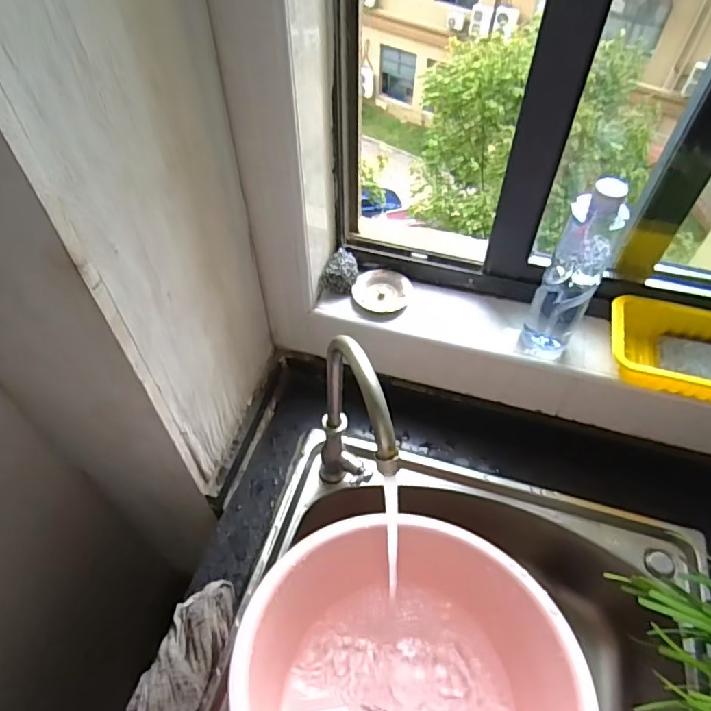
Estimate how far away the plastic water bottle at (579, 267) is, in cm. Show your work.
Endpoints: (615, 177), (536, 357)
True size ~ 23.1 cm
Size in pixels = sqrt((615 - 536)**2 + (357 - 177)**2) = 197 px
Focal length ~ 520 px
Distance = focal length * true size / size in pixels = 520 * 23.1 / 197 = 61.0 cm
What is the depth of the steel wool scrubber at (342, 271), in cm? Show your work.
Endpoints: (351, 252), (331, 292)
True size ~ 6.5 cm
Size in pixels = sqrt((351 - 331)**2 + (292 - 252)**2) = 45 px
Distance = focal length * true size / size in pixels = 520 * 6.5 / 45 = 75.1 cm
